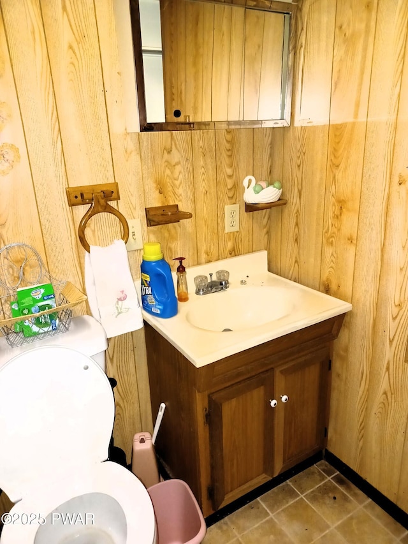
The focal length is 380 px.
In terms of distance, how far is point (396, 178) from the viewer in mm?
1200

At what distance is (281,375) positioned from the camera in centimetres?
139

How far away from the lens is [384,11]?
1135 mm

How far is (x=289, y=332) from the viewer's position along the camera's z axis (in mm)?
1284

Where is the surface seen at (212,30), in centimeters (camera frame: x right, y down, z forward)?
(3, -84, 132)

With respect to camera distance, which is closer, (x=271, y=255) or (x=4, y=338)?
(x=4, y=338)

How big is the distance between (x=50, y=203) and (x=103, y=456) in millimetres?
850

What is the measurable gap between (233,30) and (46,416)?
144 centimetres

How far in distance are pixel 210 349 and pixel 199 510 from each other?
1.88ft

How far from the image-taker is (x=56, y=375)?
1.13 meters

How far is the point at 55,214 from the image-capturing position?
130cm

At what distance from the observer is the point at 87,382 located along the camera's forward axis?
1171mm

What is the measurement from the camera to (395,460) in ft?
4.59

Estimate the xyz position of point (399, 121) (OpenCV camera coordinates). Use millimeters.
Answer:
(597, -460, 1154)

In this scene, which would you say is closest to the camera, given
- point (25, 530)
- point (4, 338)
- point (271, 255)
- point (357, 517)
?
point (25, 530)

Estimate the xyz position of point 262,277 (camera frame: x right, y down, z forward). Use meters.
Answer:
(0.27, 0.03, 1.76)

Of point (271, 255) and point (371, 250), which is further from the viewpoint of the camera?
point (271, 255)

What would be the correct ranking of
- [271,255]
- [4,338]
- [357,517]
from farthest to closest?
[271,255] > [357,517] > [4,338]

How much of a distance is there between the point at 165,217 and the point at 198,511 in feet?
3.39

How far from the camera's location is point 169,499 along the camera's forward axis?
4.57 feet

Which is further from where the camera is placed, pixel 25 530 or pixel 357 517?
pixel 357 517

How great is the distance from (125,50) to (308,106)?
0.70 metres

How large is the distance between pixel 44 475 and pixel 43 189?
0.90 metres
